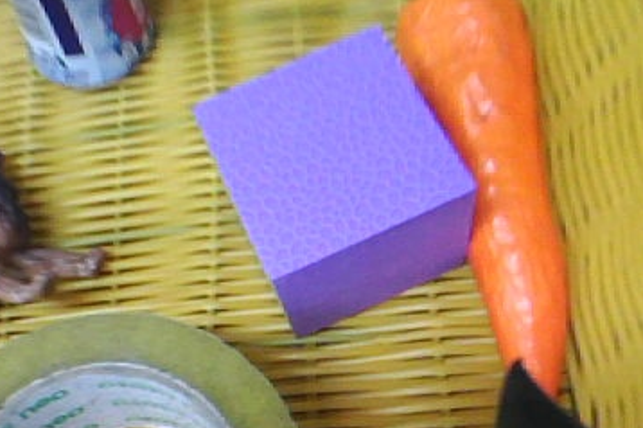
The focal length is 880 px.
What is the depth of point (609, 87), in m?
0.260
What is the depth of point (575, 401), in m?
0.256
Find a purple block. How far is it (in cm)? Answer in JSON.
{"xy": [349, 182], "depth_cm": 23.4}
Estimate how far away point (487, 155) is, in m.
0.261
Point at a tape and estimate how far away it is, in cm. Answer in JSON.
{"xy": [78, 380], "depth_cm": 23.6}
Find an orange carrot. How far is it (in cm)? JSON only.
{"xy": [460, 36], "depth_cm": 27.2}
